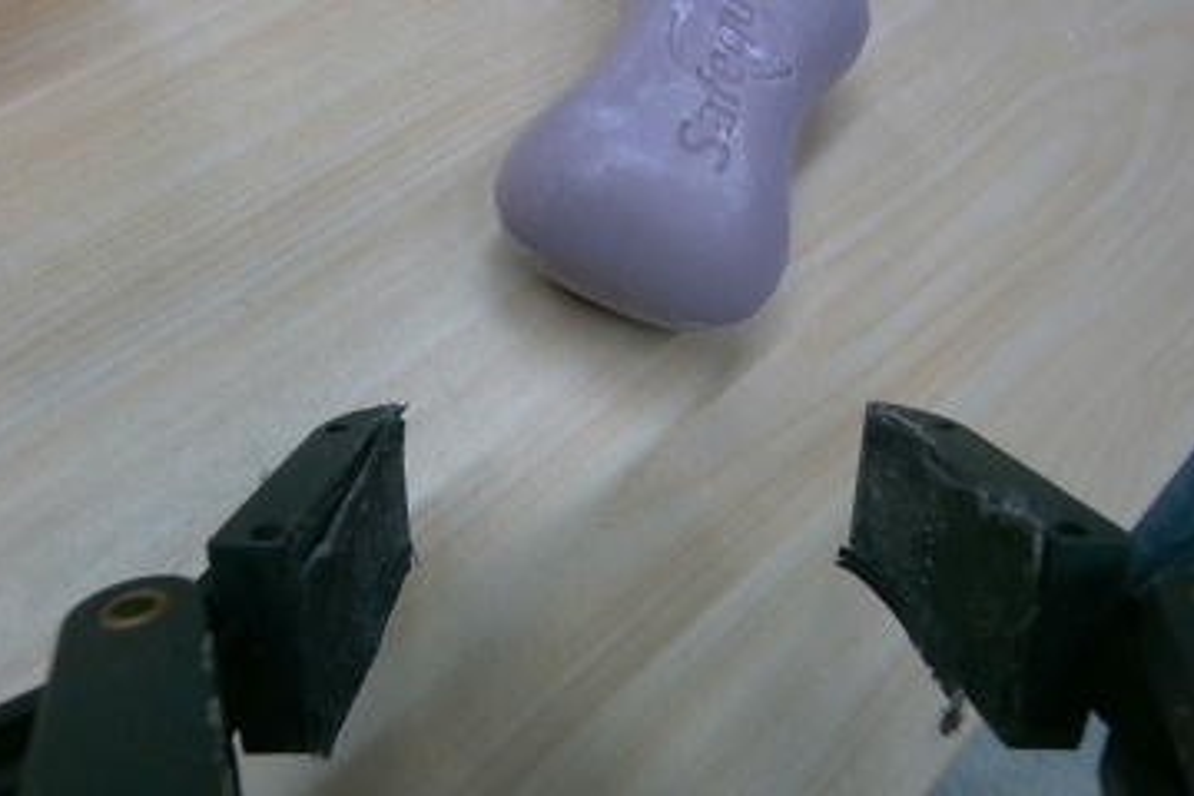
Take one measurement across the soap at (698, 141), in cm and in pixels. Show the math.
Physical size: about 3.9 cm
Edges: (564, 94), (790, 174)
Apparent size = sqrt((790 - 564)^2 + (174 - 94)^2) = 240 px
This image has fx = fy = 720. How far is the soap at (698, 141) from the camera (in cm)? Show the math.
Distance = focal length * physical size / apparent size = 720 * 3.9 / 240 = 11.7 cm
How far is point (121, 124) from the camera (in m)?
0.14
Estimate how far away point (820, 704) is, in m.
0.12
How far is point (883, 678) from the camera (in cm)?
11.8
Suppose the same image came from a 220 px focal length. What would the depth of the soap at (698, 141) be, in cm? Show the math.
Distance = focal length * physical size / apparent size = 220 * 3.9 / 240 = 3.6 cm
